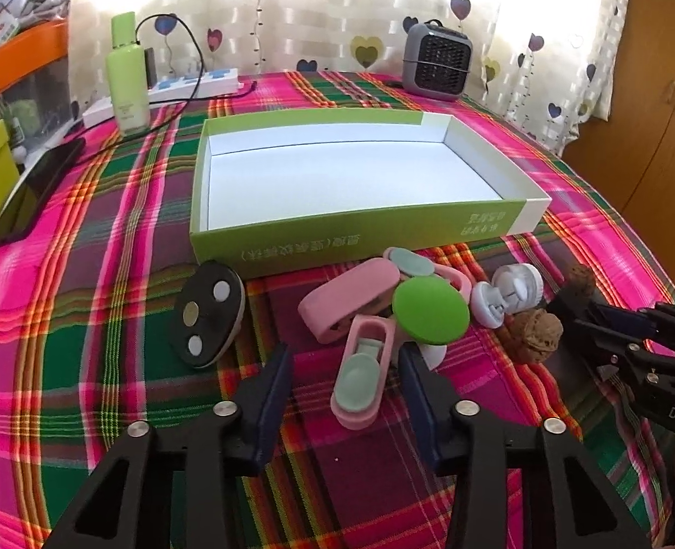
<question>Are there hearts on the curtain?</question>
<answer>Yes, there are.</answer>
<question>Under 44 millimetres from the camera, the pink clip @ (359, 381)? Reply YES or NO.</question>
<answer>NO.</answer>
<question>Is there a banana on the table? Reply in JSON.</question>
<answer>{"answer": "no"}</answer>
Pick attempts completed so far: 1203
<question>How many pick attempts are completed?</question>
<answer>So far, 1203 pick attempts have been completed.</answer>
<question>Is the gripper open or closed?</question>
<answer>The gripper is open.</answer>
